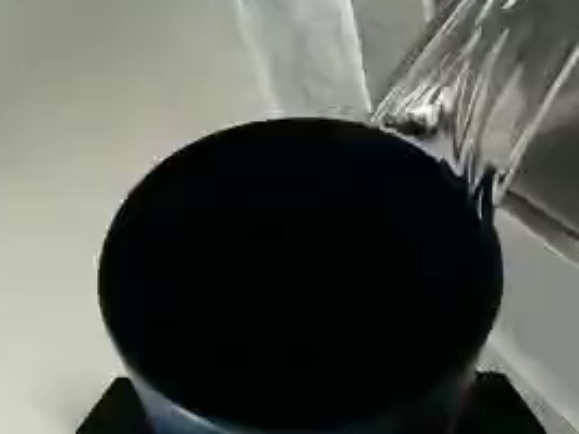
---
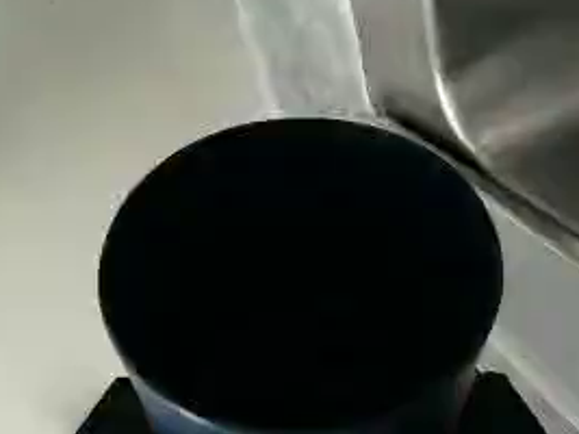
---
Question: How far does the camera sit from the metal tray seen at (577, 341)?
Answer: 36.0 centimetres

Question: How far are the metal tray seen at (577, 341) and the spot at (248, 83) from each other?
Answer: 35.1 centimetres

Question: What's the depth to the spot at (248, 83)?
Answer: 49.4 centimetres

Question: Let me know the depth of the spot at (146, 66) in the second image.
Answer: 45.9 centimetres

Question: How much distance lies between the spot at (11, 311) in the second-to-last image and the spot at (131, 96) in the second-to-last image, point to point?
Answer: 25.1 centimetres

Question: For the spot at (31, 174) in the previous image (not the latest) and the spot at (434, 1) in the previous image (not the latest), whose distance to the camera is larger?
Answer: the spot at (31, 174) in the previous image (not the latest)

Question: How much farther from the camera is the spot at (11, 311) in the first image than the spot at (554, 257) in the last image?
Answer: 18.3 centimetres

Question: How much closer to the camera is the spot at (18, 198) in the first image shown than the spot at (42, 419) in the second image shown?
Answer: 12.1 centimetres

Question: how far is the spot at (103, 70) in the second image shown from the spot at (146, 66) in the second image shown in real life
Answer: 3.6 centimetres

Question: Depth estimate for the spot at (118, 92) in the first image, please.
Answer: 46.1 centimetres

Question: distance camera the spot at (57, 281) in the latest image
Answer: 52.2 centimetres

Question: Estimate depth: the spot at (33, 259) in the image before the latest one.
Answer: 50.3 centimetres

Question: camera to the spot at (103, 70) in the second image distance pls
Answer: 44.9 centimetres

